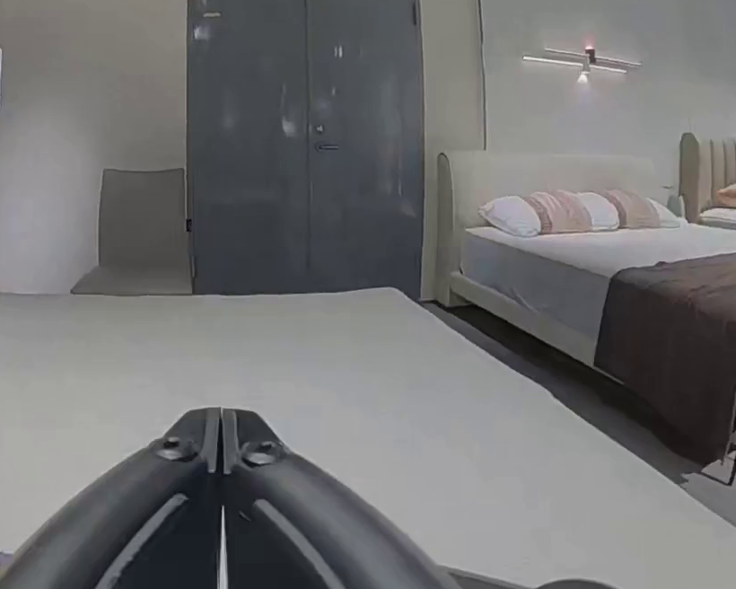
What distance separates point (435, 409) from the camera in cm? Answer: About 79 centimeters
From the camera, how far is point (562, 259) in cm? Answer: About 213 centimeters
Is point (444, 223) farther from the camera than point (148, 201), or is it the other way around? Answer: Point (444, 223)
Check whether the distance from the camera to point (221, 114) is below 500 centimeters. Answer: Yes
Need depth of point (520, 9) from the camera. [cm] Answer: About 305 centimeters
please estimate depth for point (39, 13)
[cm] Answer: About 216 centimeters
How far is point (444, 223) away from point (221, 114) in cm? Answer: About 149 centimeters
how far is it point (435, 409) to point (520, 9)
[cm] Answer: About 320 centimeters
